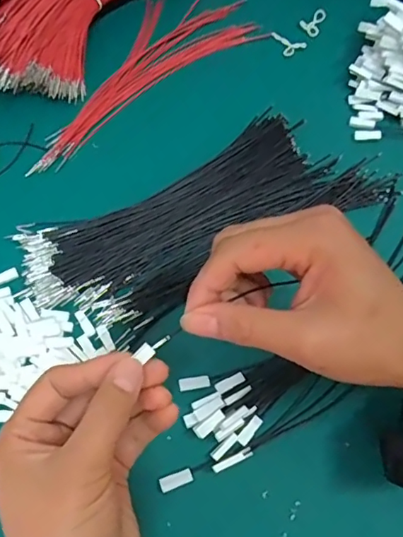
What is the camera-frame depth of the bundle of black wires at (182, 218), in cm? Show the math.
Opposite edges: (50, 306), (367, 160)
Real span parallel to the image plane ≈ 25.6 cm
Apparent span = √((367 - 50)² + (306 - 160)²) = 349 px
Focal length ≈ 520 px
Depth = focal length × real span / apparent span = 520 × 25.6 / 349 = 38.1 cm
